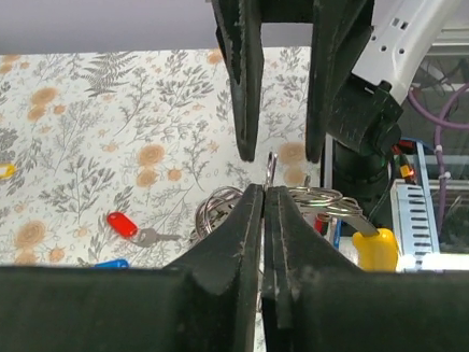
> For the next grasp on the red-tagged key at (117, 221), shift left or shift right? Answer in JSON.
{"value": "left"}
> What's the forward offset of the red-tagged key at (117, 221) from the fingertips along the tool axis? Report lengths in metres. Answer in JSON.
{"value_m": 0.179}
